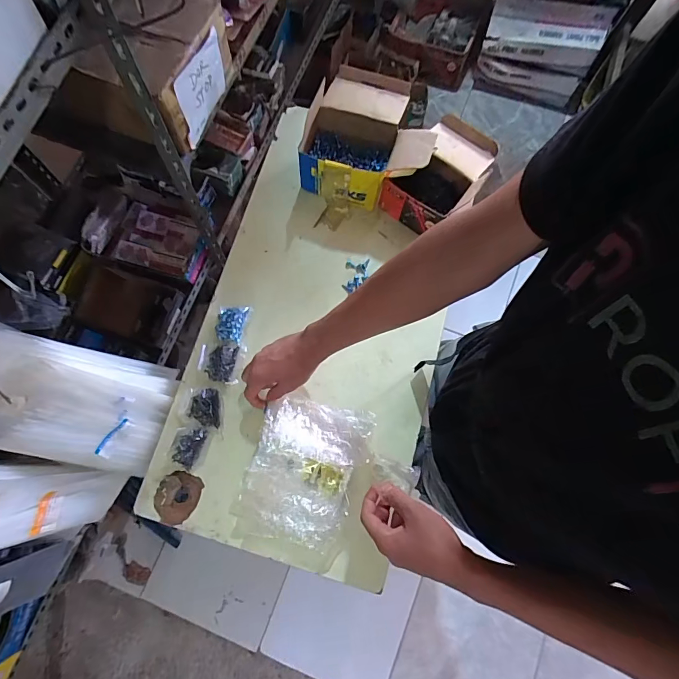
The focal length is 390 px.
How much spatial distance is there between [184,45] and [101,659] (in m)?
1.584

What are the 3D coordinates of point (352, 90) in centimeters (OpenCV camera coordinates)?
(1.9, -42.9, 70.9)

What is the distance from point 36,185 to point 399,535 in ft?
3.525

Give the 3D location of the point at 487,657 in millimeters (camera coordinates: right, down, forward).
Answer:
(444, 970, 1187)

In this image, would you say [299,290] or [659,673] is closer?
[659,673]

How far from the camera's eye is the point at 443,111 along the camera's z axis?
1.813m

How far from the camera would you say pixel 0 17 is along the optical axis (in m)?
0.362

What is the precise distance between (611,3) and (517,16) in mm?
346

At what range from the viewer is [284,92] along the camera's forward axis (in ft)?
3.529

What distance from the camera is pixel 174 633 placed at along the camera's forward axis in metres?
1.137

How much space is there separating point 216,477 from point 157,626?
0.938m

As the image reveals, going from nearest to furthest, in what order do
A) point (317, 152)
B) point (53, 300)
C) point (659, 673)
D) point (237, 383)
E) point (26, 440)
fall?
point (659, 673) → point (26, 440) → point (237, 383) → point (317, 152) → point (53, 300)

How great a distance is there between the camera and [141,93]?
1.692ft

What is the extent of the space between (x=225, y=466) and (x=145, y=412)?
150mm

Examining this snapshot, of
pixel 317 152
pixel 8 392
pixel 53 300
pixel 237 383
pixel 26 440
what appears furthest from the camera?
pixel 53 300

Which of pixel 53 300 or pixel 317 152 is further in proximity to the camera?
pixel 53 300

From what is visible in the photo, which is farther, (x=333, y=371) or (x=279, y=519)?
(x=333, y=371)

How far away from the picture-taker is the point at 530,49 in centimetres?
165.4

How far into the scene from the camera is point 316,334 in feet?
1.709

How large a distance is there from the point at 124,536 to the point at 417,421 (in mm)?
1120

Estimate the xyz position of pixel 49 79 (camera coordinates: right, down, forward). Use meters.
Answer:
(-0.301, -0.268, 0.397)

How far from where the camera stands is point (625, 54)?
1.670 metres

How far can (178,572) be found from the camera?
1.194 metres
